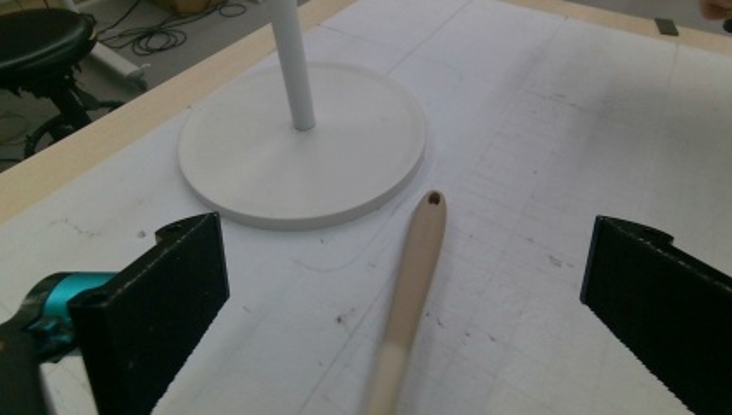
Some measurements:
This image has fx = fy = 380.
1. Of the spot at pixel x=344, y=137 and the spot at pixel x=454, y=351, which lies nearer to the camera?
The spot at pixel x=454, y=351.
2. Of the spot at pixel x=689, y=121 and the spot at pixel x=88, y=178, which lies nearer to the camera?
The spot at pixel x=88, y=178.
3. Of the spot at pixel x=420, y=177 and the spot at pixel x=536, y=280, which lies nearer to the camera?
The spot at pixel x=536, y=280.
